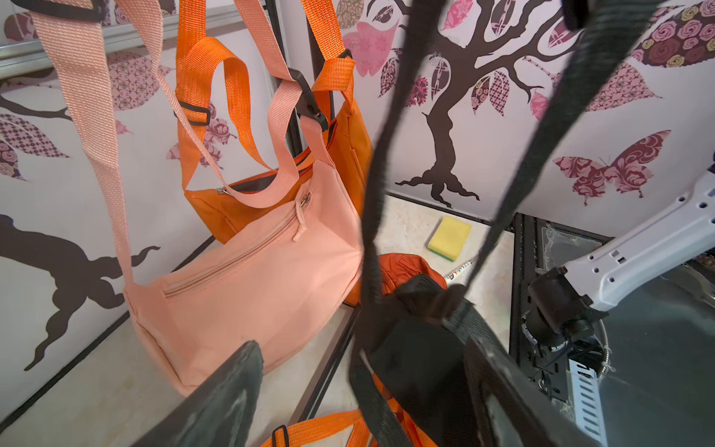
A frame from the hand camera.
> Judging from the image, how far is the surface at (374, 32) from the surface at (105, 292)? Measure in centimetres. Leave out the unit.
79.2
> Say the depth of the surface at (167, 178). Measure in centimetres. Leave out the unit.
56.8
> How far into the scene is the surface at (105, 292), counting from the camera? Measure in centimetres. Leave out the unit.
50.3
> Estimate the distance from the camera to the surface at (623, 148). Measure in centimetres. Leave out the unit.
53.0
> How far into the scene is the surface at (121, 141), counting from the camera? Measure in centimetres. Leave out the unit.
47.7
